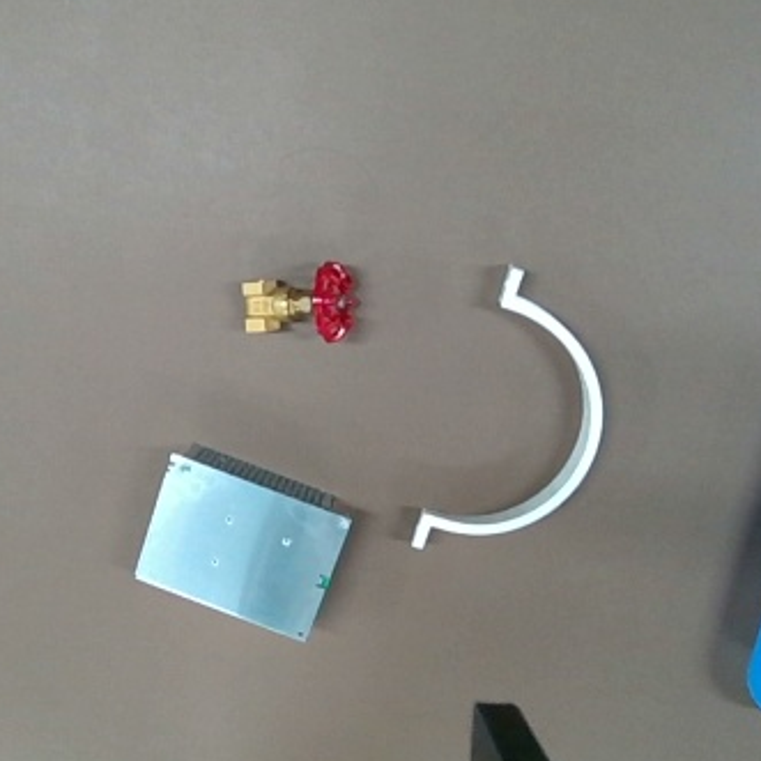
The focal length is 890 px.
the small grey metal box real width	129 mm
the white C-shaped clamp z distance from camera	585 mm
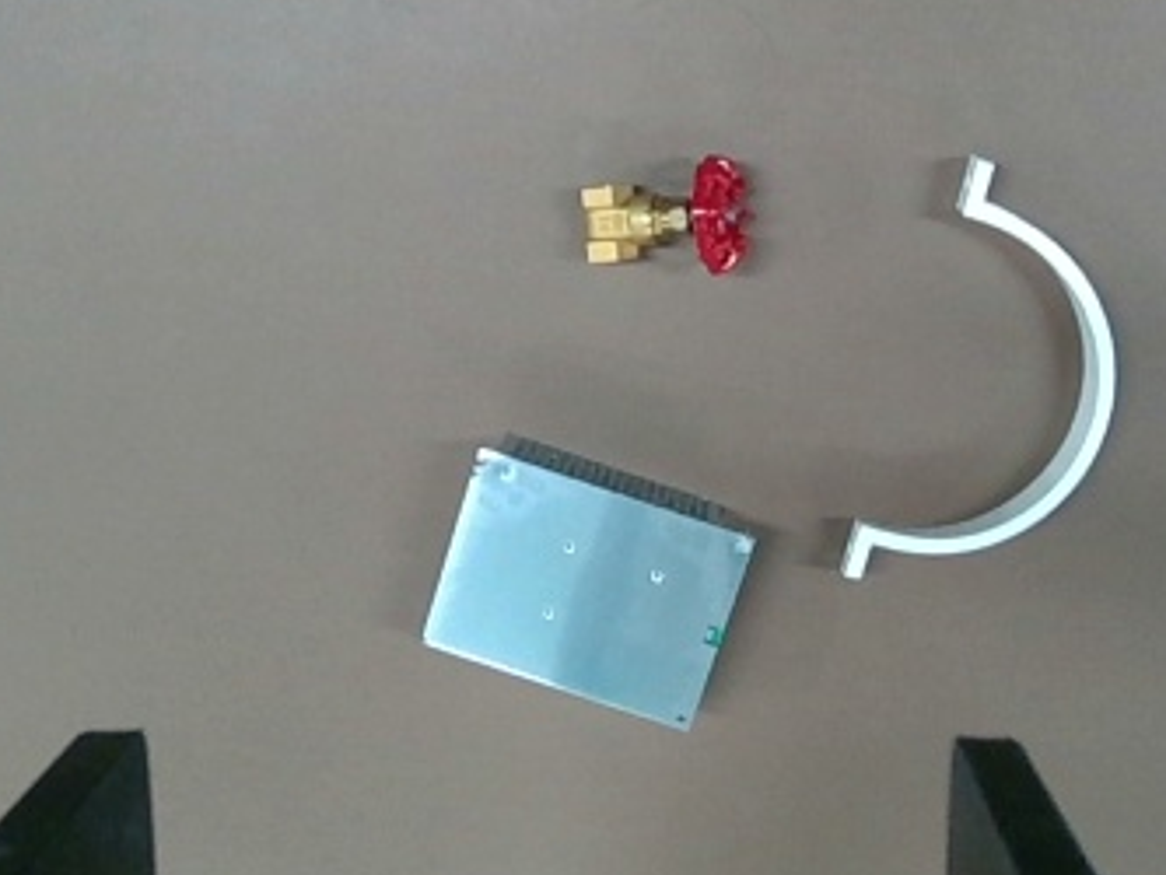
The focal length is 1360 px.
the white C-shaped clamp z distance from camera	605 mm
